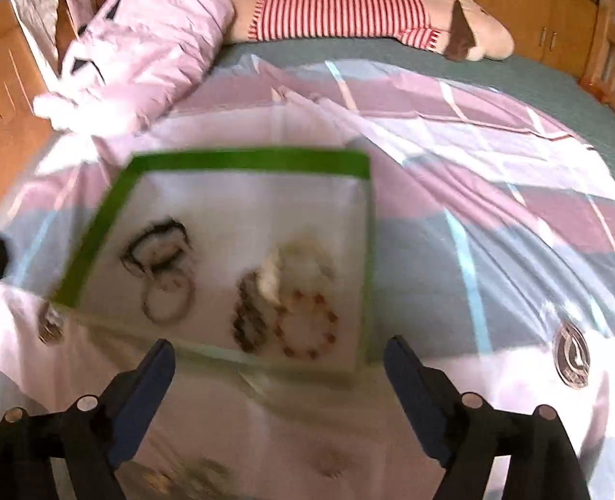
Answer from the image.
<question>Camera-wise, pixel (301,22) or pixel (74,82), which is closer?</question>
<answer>pixel (74,82)</answer>
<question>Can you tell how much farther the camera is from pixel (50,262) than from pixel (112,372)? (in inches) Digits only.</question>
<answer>3.2</answer>
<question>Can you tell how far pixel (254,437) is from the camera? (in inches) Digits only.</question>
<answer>7.9</answer>
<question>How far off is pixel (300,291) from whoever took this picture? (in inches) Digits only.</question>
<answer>9.5</answer>
